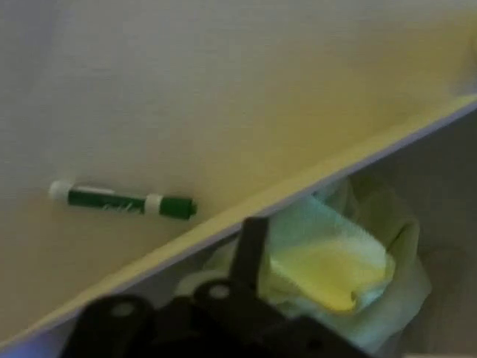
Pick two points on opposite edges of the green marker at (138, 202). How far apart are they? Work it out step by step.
Real size ~ 13.0 cm
Opposite edges: (48, 192), (196, 209)
Size in pixels = sqrt((196 - 48)**2 + (209 - 192)**2) = 149 px
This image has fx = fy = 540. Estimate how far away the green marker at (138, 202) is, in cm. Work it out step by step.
Distance from the camera = focal length * real size / size in pixels = 540 * 13.0 / 149 = 47.1 cm
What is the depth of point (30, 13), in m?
0.448
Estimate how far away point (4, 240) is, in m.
0.476
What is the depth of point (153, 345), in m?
0.107
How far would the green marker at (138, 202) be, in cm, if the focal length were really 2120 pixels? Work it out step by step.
Distance from the camera = focal length * real size / size in pixels = 2120 * 13.0 / 149 = 185.0 cm
